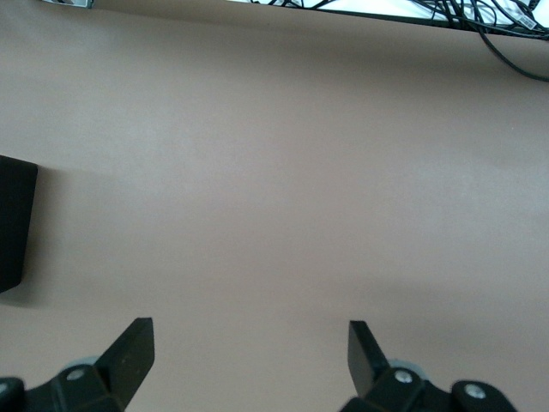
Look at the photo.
* **measured distance the surface at (x=453, y=276) to the surface at (x=128, y=73):** 664 mm.
* **the surface at (x=426, y=194) depth from viewpoint:** 564 mm.
* **the surface at (x=356, y=215) camera depth:** 568 mm.
* **direct distance the surface at (x=356, y=215)–the surface at (x=375, y=374):** 469 mm.
* **range to the surface at (x=97, y=263):** 582 mm.
